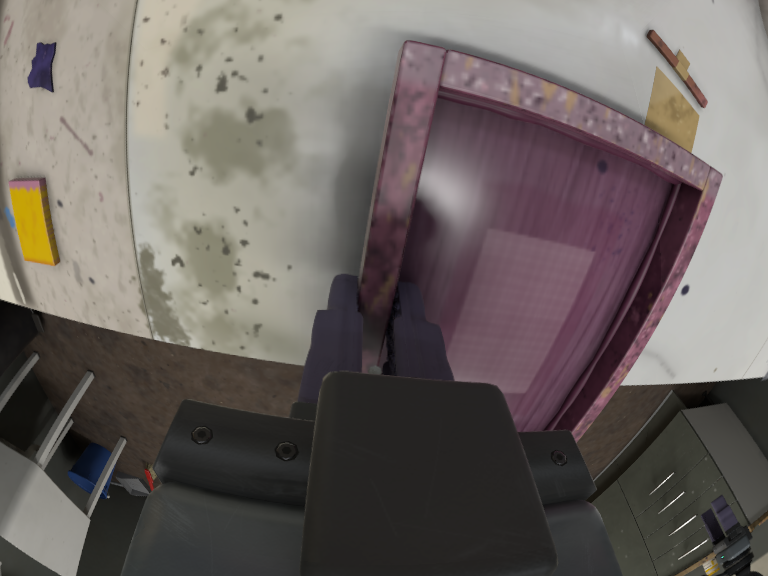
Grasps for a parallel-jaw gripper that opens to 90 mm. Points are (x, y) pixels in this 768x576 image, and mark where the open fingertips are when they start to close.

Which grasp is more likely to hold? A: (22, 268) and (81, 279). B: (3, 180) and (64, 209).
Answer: B

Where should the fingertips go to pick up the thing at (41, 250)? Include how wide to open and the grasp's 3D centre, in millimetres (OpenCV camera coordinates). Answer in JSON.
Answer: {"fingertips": [[12, 218], [61, 222]], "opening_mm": 61, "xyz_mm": [-233, -45, 150]}

